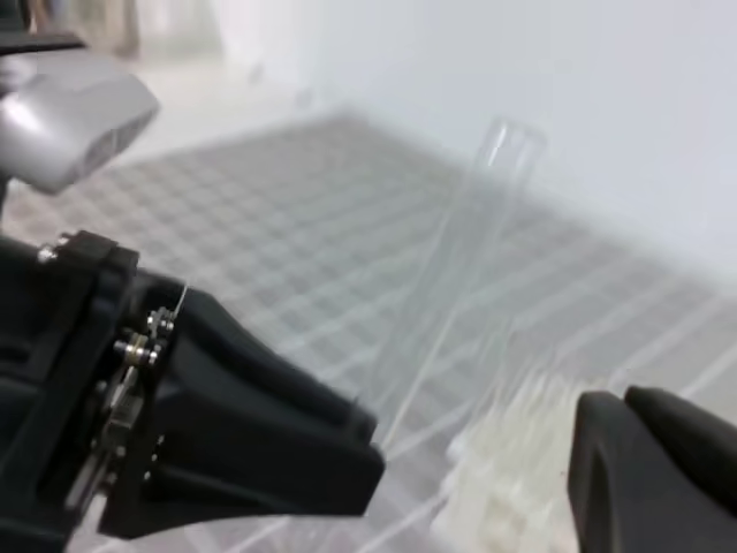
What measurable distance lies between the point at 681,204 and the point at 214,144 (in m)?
0.567

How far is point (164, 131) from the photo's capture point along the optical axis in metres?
0.949

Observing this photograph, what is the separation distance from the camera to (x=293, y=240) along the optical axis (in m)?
0.727

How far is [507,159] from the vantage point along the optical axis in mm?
856

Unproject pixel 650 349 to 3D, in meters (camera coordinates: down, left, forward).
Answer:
(0.047, -0.259, 0.621)

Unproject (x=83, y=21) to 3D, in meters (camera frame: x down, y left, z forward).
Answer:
(-0.464, 0.460, 1.193)

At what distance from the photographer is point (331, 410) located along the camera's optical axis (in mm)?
205

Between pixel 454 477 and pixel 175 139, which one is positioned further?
pixel 175 139

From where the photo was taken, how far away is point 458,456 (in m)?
0.436

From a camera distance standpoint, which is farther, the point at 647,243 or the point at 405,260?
the point at 647,243

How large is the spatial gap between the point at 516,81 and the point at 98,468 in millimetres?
752

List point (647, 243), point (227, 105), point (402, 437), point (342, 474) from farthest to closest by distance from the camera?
point (227, 105)
point (647, 243)
point (402, 437)
point (342, 474)

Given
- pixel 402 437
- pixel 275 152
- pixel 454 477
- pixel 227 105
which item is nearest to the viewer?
pixel 454 477

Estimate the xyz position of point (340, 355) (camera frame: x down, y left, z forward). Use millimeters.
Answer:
(49, 13, 573)

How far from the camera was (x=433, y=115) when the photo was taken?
37.01 inches

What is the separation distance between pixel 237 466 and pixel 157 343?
4.1 cm

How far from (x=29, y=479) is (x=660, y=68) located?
708 mm

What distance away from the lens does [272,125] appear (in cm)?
99.8

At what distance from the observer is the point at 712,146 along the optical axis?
2.236 ft

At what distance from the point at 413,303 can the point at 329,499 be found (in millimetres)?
450

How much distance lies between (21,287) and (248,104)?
939 mm

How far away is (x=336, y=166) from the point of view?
2.936 ft
